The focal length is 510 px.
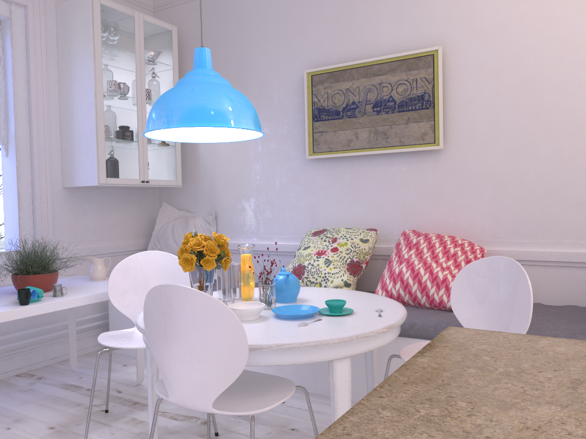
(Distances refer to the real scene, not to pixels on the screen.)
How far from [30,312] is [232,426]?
1.12m

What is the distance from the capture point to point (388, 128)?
3298 mm

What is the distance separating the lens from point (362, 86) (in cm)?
338

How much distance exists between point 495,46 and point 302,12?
1.40 m

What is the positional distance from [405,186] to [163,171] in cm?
189

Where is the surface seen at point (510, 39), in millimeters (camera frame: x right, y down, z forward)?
(1268, -1048, 2956)

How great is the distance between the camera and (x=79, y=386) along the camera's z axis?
3.08 metres

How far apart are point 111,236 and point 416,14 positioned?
279 cm

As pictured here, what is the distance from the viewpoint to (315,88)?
3569 mm

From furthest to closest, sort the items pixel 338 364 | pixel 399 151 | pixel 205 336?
pixel 399 151 → pixel 338 364 → pixel 205 336

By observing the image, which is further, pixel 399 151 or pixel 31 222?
pixel 31 222

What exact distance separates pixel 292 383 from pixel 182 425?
1.00 metres

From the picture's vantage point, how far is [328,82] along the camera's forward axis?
351cm

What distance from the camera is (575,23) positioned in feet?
9.13

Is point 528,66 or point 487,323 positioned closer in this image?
point 487,323

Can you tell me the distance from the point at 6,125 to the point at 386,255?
2739mm

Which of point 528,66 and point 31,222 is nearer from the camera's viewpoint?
point 528,66

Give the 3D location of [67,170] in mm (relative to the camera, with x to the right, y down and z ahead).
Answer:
(-1619, -356, 3649)

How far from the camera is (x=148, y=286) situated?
2.73 m

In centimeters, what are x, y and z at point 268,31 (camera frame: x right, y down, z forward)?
(-19, -142, 383)

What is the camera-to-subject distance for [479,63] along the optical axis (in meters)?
3.05

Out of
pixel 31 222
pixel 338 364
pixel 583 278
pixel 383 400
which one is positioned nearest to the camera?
pixel 383 400

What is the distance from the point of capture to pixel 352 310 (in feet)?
6.81
